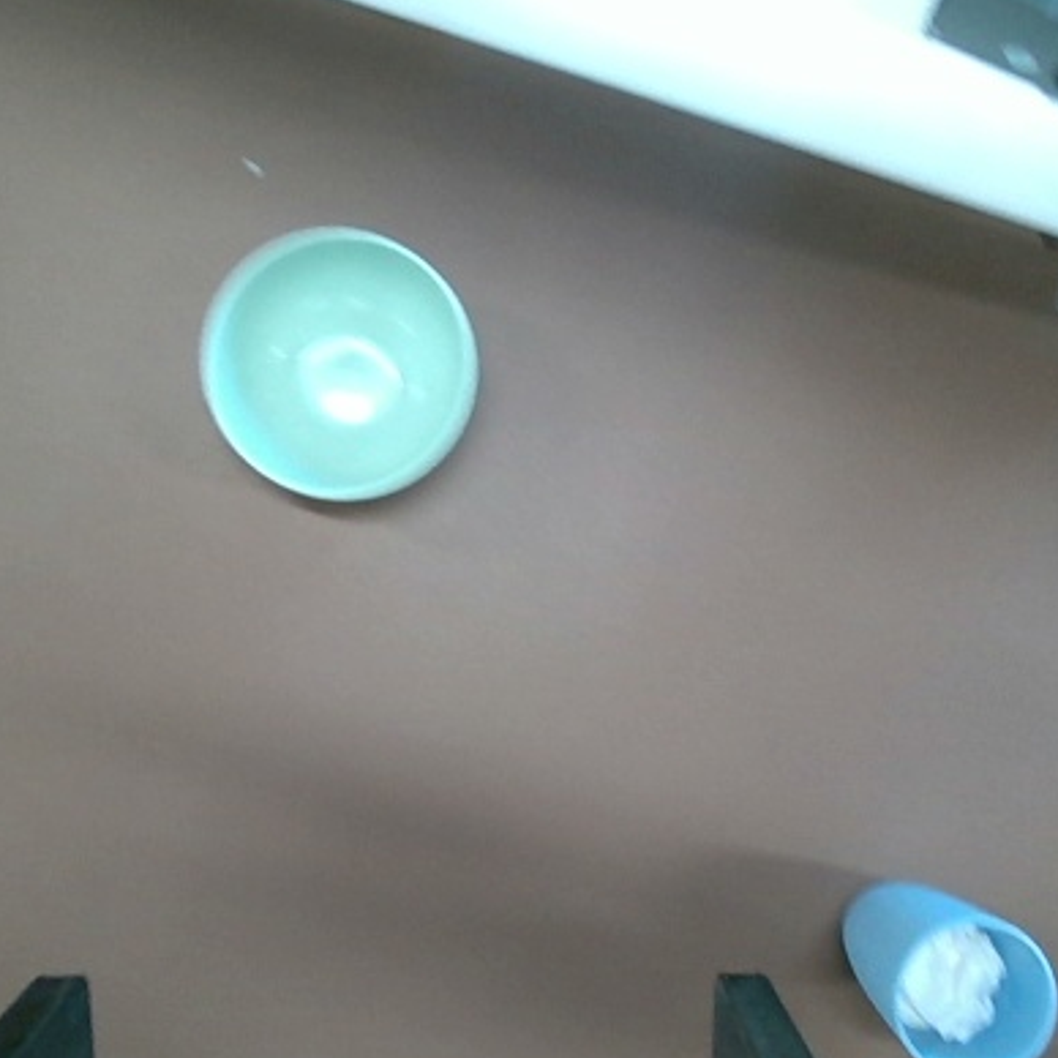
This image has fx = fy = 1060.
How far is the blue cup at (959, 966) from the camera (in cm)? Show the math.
True size: about 7.7 cm
Opposite edges: (896, 1030), (1004, 922)
Size in pixels = sqrt((1004 - 896)^2 + (1030 - 922)^2) = 153 px
Distance = focal length * true size / size in pixels = 1060 * 7.7 / 153 = 53.3 cm
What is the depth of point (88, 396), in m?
0.58
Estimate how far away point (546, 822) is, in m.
0.59
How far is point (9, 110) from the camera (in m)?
0.58
